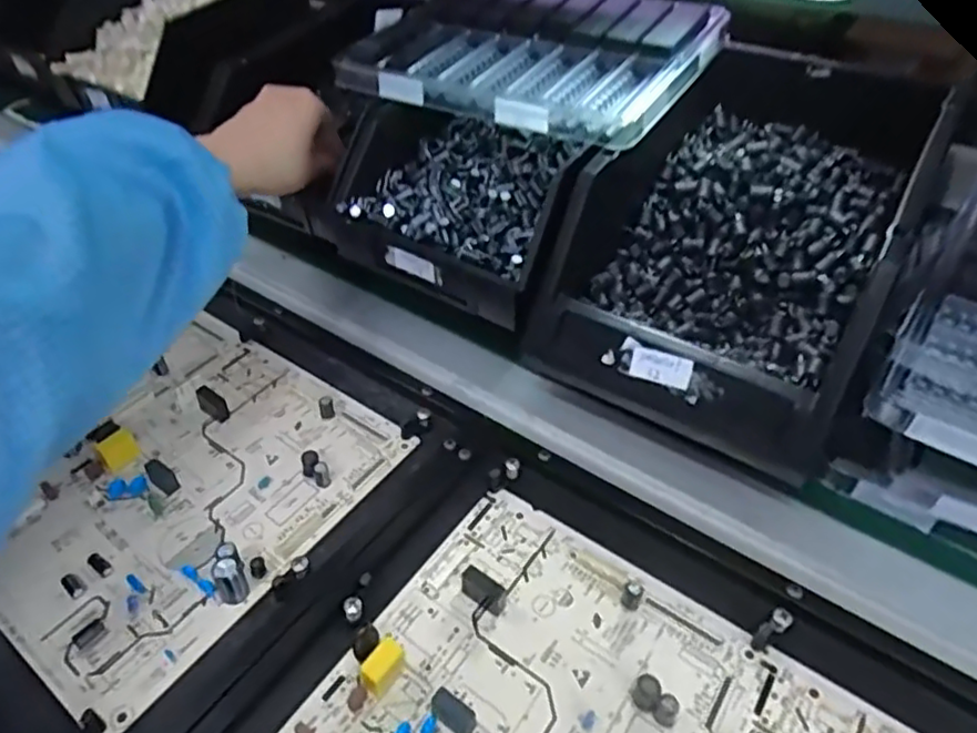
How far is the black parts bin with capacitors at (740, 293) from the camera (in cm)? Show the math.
Edge pixels: (810, 60), (660, 426)
Physical span: about 24.2 cm
Span in pixels = sqrt((810 - 660)^2 + (426 - 60)^2) = 396 px
Focal length: about 710 px
Distance = focal length * physical span / span in pixels = 710 * 24.2 / 396 = 43.4 cm
